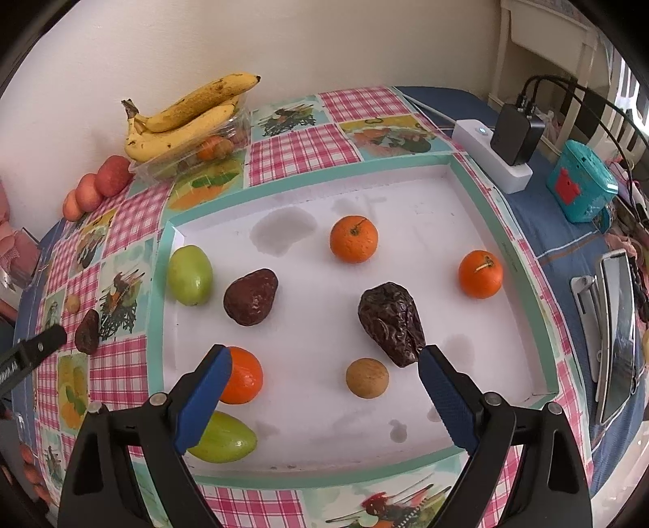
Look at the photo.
1. Work out which of the orange at <243, 375> and the white tray at <419, 223> is closer to the camera. Answer in a sentence.
Comparing the orange at <243, 375> and the white tray at <419, 223>, the smaller distance from the camera belongs to the orange.
2. How far away from the viewer does the wrinkled dark avocado at <391, 322> sit (mm)? Answer in a sentence.
The distance between the lens and the wrinkled dark avocado at <391, 322> is 142 mm.
3. Need depth of the spot at pixel <437, 184> from the camera. Measure in mm. Answer in a sentence.
The camera is separated from the spot at pixel <437, 184> by 218 mm.
4. depth of the spot at pixel <439, 115>
Measure in mm. Answer in a sentence.
The camera is separated from the spot at pixel <439, 115> by 282 mm.
